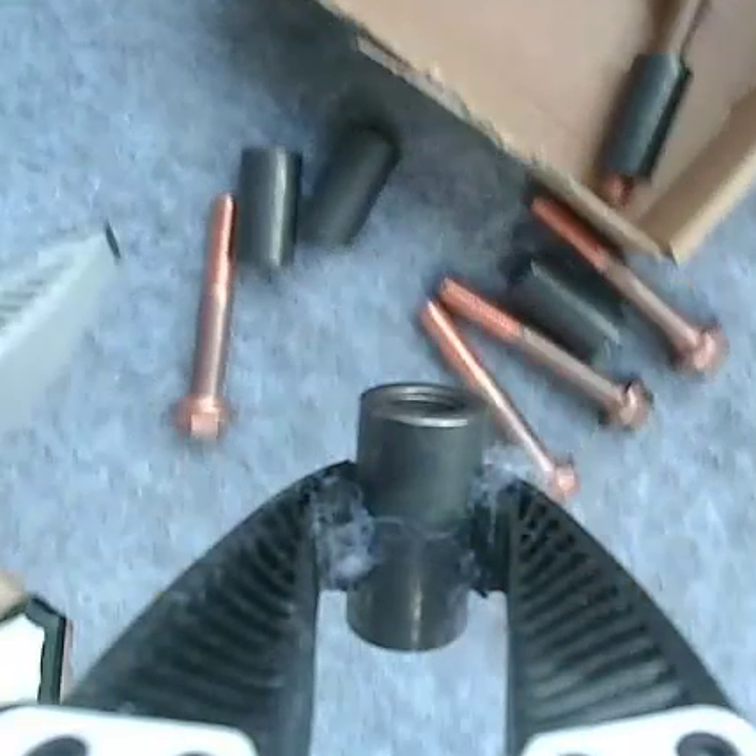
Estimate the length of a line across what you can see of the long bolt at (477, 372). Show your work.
True size: about 7.5 cm
Endpoints: (425, 306), (572, 493)
Size in pixels = sqrt((572 - 425)^2 + (493 - 306)^2) = 238 px
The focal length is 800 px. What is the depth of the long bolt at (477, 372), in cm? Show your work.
Depth = focal length * true size / size in pixels = 800 * 7.5 / 238 = 25.2 cm
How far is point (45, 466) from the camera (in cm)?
25.7
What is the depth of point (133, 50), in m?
0.238
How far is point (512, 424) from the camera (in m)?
0.248
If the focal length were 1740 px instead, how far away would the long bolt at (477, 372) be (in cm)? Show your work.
Depth = focal length * true size / size in pixels = 1740 * 7.5 / 238 = 54.8 cm
